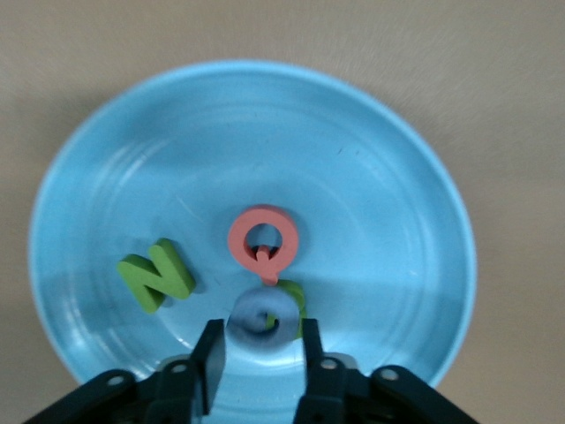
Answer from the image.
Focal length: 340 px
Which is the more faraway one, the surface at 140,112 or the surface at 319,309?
the surface at 319,309
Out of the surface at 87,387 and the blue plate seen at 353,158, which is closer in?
the surface at 87,387
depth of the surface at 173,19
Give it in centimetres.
14.1 cm
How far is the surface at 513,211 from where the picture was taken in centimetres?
15.7 cm
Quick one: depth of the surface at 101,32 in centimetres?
14.3 cm
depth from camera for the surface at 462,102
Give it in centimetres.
14.5 cm
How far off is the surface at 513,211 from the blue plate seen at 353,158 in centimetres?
8.1 cm
